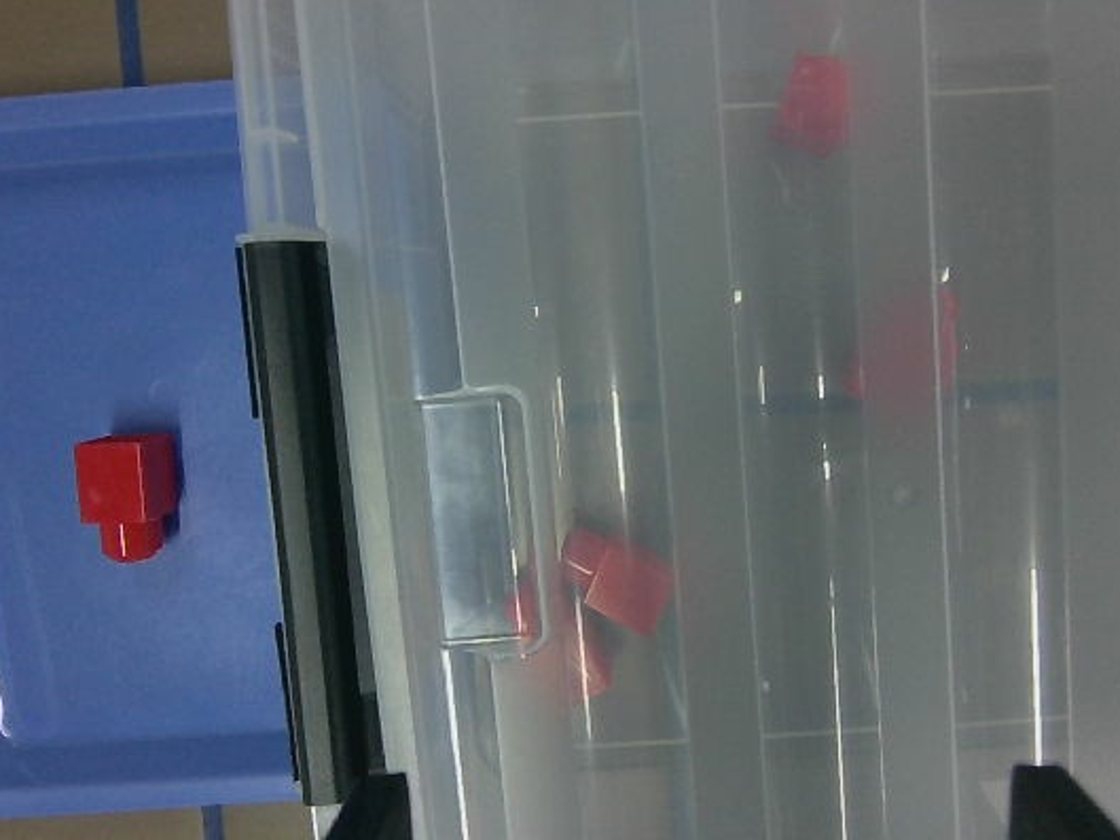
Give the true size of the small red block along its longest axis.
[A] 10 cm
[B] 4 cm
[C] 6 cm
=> C
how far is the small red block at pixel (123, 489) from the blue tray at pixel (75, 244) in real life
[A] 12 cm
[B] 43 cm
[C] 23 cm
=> A
